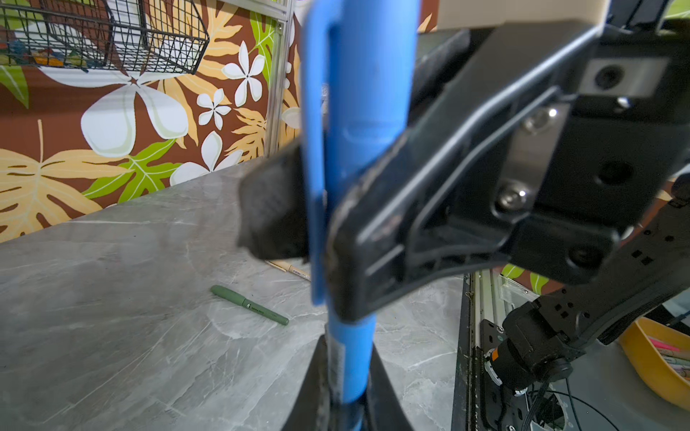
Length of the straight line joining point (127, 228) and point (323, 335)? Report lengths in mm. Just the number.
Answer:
540
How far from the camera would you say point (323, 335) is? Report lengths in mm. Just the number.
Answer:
90
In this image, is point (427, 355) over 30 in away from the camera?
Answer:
no
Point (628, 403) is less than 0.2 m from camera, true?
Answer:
no
